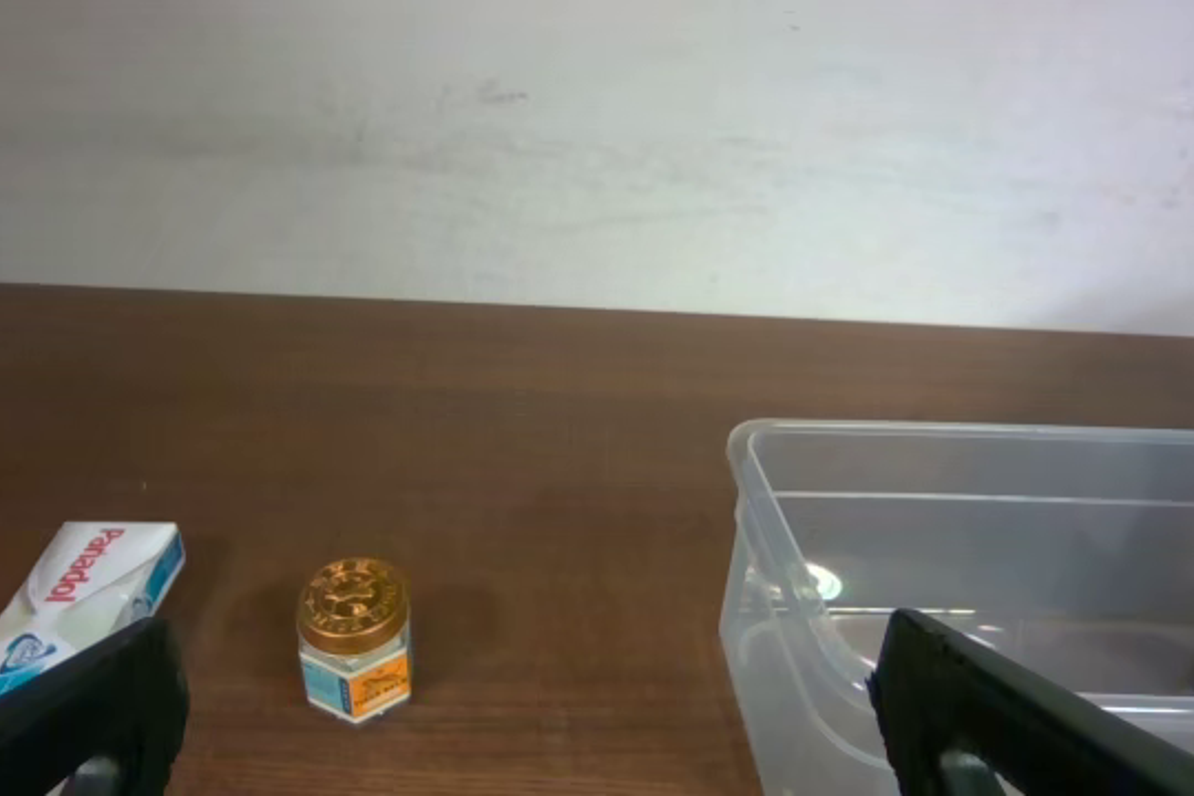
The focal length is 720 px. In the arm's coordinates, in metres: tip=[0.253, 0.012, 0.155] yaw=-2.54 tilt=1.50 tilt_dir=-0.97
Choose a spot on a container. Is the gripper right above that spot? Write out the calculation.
Container: at (1053, 533)
Spot straight below the gripper: below the picture
Error right in the picture ≈ 0.228 m
Error up in the picture ≈ 0.175 m
Picture right, in the arm's axes = (cos(yaw), sin(yaw)) = (cos(-2.54), sin(-2.54)) = (-0.824, -0.566)
Picture up, in the arm's axes = (-sin(yaw), cos(yaw)) = (0.566, -0.824)
Move = error right × picture right + error up × picture up = 0.228 × (-0.824, -0.566) + 0.175 × (0.566, -0.824) = (-0.089, -0.273) m
New position = tip + move = (0.253, 0.012) + (-0.089, -0.273) = (0.164, -0.261) m
Length of the move = √((-0.089)² + (-0.273)²) = 0.287 m
Lined up (within 0.02 m)? 0.287 ≥ 0.02, so no
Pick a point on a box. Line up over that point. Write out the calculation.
Box: at (96, 587)
Spot straight below the gripper: below the picture
Error right in the picture ≈ -0.170 m
Error up in the picture ≈ 0.141 m
Picture right, in the arm's axes = (cos(yaw), sin(yaw)) = (cos(-2.54), sin(-2.54)) = (-0.824, -0.566)
Picture up, in the arm's axes = (-sin(yaw), cos(yaw)) = (0.566, -0.824)
Move = error right × picture right + error up × picture up = -0.170 × (-0.824, -0.566) + 0.141 × (0.566, -0.824) = (0.220, -0.020) m
New position = tip + move = (0.253, 0.012) + (0.220, -0.020) = (0.473, -0.008) m
Length of the move = √(0.220² + (-0.020)²) = 0.221 m
Lined up to begin with (within 0.02 m)? 0.221 ≥ 0.02, so no
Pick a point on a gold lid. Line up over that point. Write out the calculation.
Gold lid: at (350, 618)
Spot straight below the gripper: below the picture
Error right in the picture ≈ -0.061 m
Error up in the picture ≈ 0.116 m
Picture right, in the arm's axes = (cos(yaw), sin(yaw)) = (cos(-2.54), sin(-2.54)) = (-0.824, -0.566)
Picture up, in the arm's axes = (-sin(yaw), cos(yaw)) = (0.566, -0.824)
Move = error right × picture right + error up × picture up = -0.061 × (-0.824, -0.566) + 0.116 × (0.566, -0.824) = (0.116, -0.061) m
New position = tip + move = (0.253, 0.012) + (0.116, -0.061) = (0.369, -0.049) m
Length of the move = √(0.116² + (-0.061)²) = 0.131 m
Lined up to begin with (within 0.02 m)? 0.131 ≥ 0.02, so no
